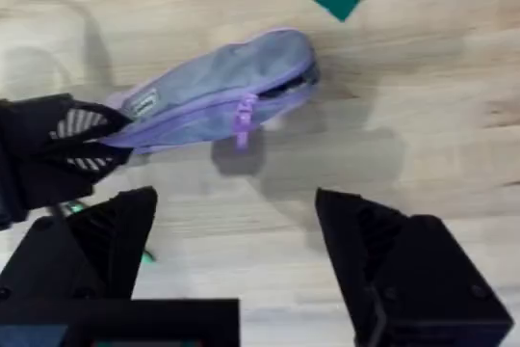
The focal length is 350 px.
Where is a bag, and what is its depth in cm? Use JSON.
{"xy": [210, 82], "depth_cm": 29.0}
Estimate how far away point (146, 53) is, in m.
0.38
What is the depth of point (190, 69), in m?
0.31
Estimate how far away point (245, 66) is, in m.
0.28
